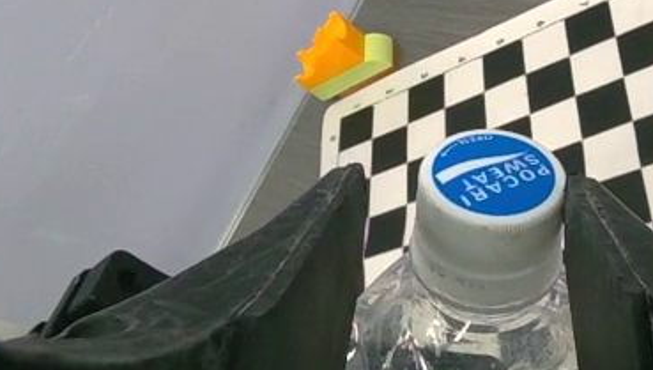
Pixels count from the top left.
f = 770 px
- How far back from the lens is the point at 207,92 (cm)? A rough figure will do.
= 76
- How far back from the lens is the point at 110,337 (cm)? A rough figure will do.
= 8
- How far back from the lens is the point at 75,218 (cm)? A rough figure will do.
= 72
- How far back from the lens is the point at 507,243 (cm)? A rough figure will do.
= 14
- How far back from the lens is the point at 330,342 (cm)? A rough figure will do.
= 12
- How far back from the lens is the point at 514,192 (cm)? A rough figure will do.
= 14
